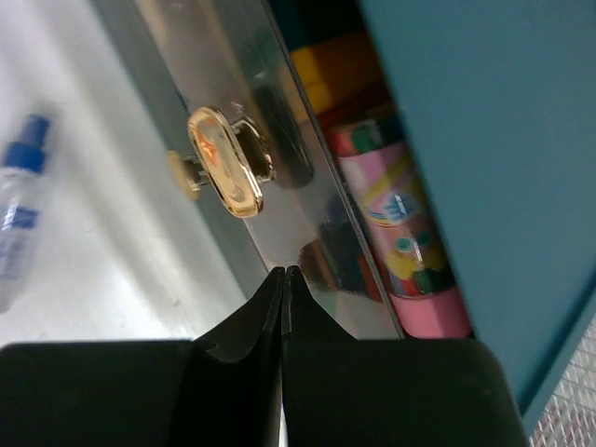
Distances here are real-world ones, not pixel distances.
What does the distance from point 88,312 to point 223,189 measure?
0.20 metres

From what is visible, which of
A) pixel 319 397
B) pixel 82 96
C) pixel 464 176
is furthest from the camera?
pixel 82 96

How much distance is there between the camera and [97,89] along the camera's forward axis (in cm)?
27.4

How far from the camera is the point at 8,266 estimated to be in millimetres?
238

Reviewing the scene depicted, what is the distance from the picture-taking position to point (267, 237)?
244mm

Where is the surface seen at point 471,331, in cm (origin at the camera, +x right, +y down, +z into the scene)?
(7.4, 4.6, 15.7)

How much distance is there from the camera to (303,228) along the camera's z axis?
20.6cm

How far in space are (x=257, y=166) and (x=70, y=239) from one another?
18.3 cm

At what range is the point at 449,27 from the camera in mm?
137

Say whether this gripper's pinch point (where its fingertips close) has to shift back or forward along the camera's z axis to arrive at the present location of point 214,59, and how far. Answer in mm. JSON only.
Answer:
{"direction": "forward", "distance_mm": 34}

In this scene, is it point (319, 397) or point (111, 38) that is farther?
point (111, 38)

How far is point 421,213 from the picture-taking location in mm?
147

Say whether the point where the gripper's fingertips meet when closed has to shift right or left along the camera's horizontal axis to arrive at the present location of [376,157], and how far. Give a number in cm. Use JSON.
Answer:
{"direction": "right", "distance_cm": 3.6}

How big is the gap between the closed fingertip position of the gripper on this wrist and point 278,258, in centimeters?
10.0

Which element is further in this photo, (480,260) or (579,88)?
(579,88)

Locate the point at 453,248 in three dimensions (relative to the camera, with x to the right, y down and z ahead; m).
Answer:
(0.057, 0.008, 0.136)

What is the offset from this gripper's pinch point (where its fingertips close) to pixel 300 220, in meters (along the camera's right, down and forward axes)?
(0.005, -0.022, 0.054)

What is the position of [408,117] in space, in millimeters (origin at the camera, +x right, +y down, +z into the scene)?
(36, -36, 122)

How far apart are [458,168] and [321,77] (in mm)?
93

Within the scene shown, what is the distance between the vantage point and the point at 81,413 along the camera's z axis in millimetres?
30

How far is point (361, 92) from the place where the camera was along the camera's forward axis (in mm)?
211

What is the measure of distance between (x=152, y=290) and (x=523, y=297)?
0.841ft

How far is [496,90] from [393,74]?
6.7 centimetres

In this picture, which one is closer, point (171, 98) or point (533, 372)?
point (533, 372)

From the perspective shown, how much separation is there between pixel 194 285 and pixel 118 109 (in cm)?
15.3

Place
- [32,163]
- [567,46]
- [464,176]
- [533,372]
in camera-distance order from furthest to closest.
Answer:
[32,163], [567,46], [533,372], [464,176]

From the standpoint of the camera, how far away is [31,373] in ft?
0.10
